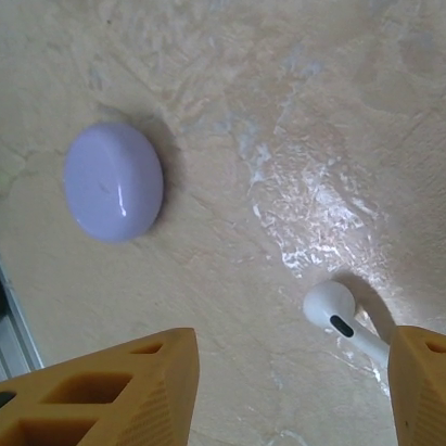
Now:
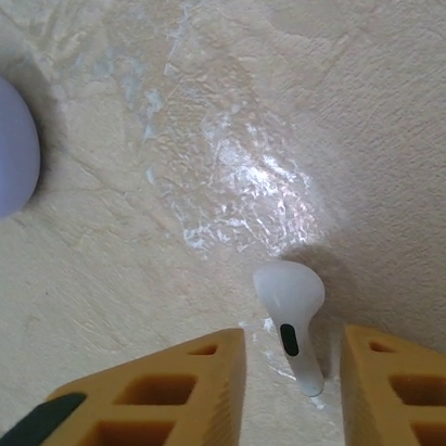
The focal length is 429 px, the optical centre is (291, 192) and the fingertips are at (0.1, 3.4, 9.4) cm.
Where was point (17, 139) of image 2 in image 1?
[151, 179]
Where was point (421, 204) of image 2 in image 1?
out of view
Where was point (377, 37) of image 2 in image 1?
[444, 115]
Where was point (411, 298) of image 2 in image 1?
out of view
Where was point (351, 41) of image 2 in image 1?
[424, 117]
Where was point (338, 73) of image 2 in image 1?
[414, 139]
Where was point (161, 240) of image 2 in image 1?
[262, 261]
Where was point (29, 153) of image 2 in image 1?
[156, 189]
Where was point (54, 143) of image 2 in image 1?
[174, 182]
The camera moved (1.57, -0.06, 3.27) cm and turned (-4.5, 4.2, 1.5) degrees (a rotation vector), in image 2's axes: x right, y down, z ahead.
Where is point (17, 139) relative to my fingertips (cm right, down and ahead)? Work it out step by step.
Match in image 1: (151, 179)
Lens distortion: small
Corrected for the turn = (151, 179) rotated by (4.5, -4.2, -1.5) degrees = (114, 149)
Disparity in x = 114 - 17 = 97 px
Pixels from centre = 114 - 291 = -177 px
Depth = (focal length × move right - pixels from centre × move ahead) / disparity = (429 × 1.57 - (-177) × 3.27) / 97 = (673.53 - (-578.79)) / 97 = 1252.32 / 97 = 12.9 cm
Right of the camera = (x - centre x) × depth / focal length = (17 - 291) × 12.9 / 429 = -8.2 cm
Down from the camera = (y - centre y) × depth / focal length = (139 - 192) × 12.9 / 429 = -1.6 cm
From the fingertips = (right, down, depth) - fingertips = (-8.2, -1.6, 12.9) - (0.1, 3.4, 9.4) = (-8.3, -5.0, 3.5) cm
Would the fingertips close on that exact spot? no
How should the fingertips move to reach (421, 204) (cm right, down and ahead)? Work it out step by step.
Match in image 1: out of view, so can't triangulate
Estimated depth ≈ 8.6 cm
Right of the camera = (x - centre x) × depth / focal length = (421 - 291) × 8.6 / 429 = 2.6 cm
Down from the camera = (y - centre y) × depth / focal length = (204 - 192) × 8.6 / 429 = 0.2 cm
From the fingertips = (right, down, depth) - fingertips = (2.6, 0.2, 8.6) - (0.1, 3.4, 9.4) = (2.5, -3.2, -0.8) cm
Would the fingertips close on that exact spot? no
